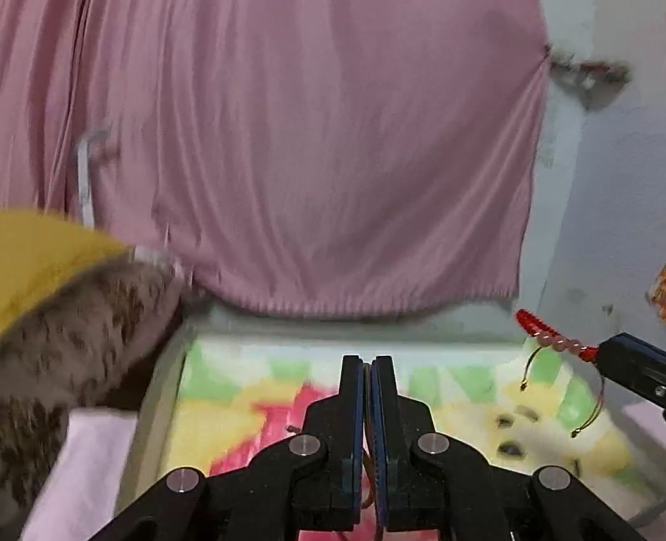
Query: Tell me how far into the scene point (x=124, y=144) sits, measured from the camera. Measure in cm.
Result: 111.6cm.
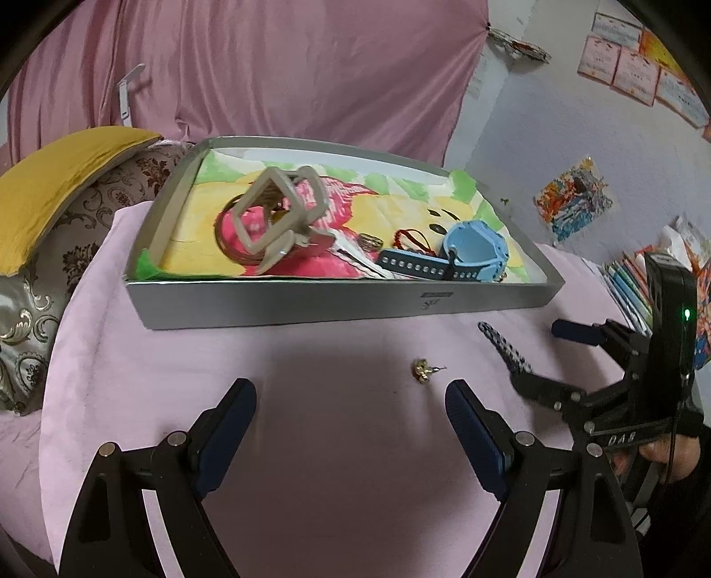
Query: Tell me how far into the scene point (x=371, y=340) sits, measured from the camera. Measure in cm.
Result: 15.5cm.
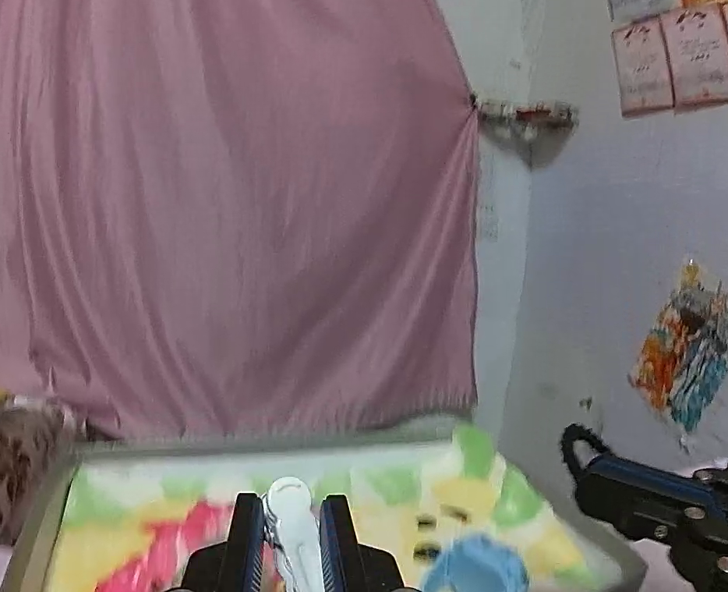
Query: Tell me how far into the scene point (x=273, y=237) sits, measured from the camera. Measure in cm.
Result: 124.4cm.
